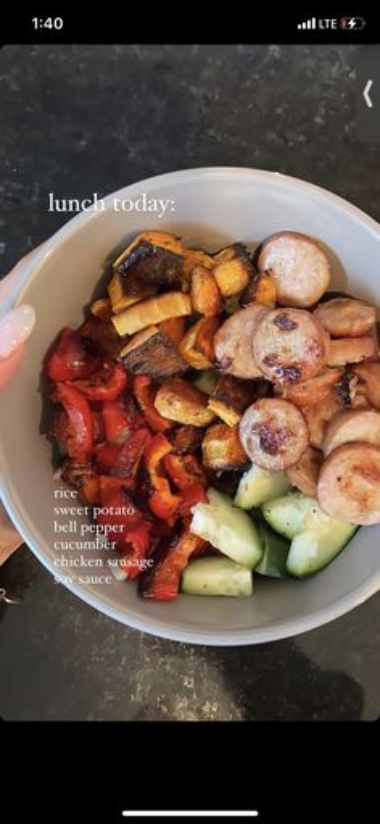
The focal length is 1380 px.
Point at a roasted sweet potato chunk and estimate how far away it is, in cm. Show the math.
Pixel: (152, 312)
Edge pixels: (115, 326), (189, 299)
Span in the image = √((189 − 115)² + (326 − 299)²) = 79 px
Real span ≈ 2.9 cm
Depth = focal length × real span / span in the image = 1380 × 2.9 / 79 = 50.7 cm
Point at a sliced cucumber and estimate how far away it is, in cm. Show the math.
Pixel: (308, 532)
Edge pixels: (276, 499), (332, 558)
Span in the image = √((332 − 276)² + (558 − 499)²) = 81 px
Real span ≈ 3.1 cm
Depth = focal length × real span / span in the image = 1380 × 3.1 / 81 = 52.8 cm
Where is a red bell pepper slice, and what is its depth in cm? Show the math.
Pixel: (160, 481)
Edge pixels: (156, 432), (166, 520)
Span in the image = √((166 − 156)² + (520 − 432)²) = 89 px
Real span ≈ 3.3 cm
Depth = focal length × real span / span in the image = 1380 × 3.3 / 89 = 51.2 cm
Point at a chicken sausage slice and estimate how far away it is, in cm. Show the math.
Pixel: (295, 268)
Edge pixels: (272, 234), (316, 302)
Span in the image = √((316 − 272)² + (302 − 234)²) = 81 px
Real span ≈ 3.0 cm
Depth = focal length × real span / span in the image = 1380 × 3.0 / 81 = 51.1 cm
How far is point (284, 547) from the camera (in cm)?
52.4
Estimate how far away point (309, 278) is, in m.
0.511
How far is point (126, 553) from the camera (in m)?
0.517
